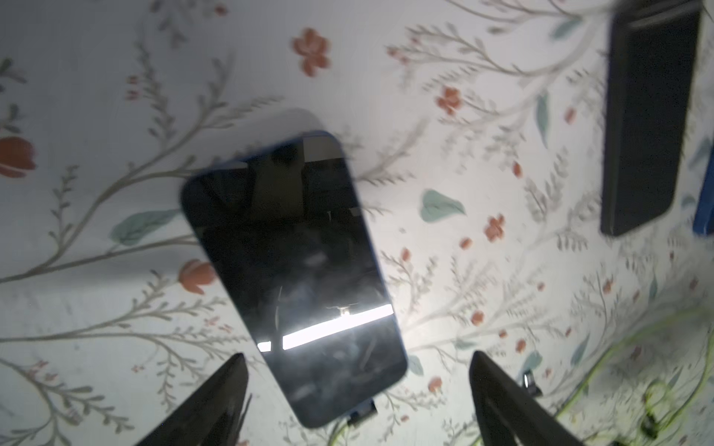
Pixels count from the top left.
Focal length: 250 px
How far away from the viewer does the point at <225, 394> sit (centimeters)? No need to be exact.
The estimated depth of the point at <225, 394> from the camera is 8 centimeters.

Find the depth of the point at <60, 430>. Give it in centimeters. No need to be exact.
In camera coordinates, the point at <60, 430> has a depth of 12 centimeters.

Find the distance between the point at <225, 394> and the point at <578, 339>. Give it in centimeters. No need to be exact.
The distance separating the point at <225, 394> and the point at <578, 339> is roughly 28 centimeters.

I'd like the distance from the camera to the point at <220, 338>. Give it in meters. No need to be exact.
The estimated depth of the point at <220, 338> from the camera is 0.13 meters.

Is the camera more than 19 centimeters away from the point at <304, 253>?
No.

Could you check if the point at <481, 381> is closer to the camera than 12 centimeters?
Yes.

